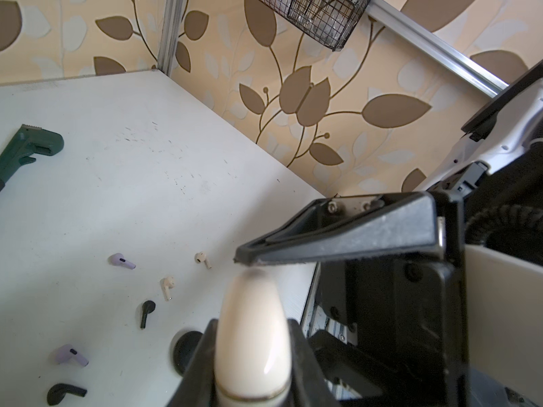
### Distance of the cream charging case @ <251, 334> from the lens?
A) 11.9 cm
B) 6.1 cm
B) 6.1 cm

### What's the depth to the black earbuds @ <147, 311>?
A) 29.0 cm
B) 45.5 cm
A) 29.0 cm

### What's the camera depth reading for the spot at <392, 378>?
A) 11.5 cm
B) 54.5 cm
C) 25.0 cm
A) 11.5 cm

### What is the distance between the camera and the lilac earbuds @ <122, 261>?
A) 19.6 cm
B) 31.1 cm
B) 31.1 cm

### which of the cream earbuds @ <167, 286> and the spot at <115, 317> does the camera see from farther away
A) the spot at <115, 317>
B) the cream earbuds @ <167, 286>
B) the cream earbuds @ <167, 286>

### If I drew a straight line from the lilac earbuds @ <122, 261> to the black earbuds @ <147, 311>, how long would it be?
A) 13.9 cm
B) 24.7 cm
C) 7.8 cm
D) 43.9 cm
C) 7.8 cm

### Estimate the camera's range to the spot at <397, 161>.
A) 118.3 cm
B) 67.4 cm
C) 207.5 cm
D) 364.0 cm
B) 67.4 cm

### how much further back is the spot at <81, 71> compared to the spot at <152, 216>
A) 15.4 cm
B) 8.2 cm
A) 15.4 cm

